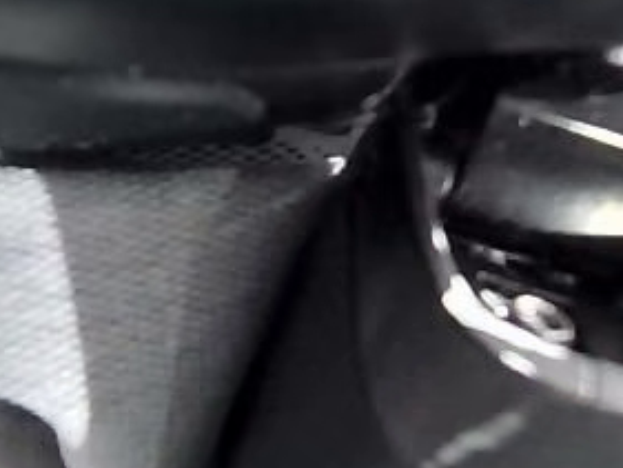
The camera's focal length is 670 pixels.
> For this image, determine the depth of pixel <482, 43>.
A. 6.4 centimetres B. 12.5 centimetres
A.
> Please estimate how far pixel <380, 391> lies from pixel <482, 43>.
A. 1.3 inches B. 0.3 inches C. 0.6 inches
A.
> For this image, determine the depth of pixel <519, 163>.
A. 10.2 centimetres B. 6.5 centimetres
B.
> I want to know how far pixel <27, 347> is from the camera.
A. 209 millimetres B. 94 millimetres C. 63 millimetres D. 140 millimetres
C.
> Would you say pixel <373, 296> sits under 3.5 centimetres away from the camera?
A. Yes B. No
B.
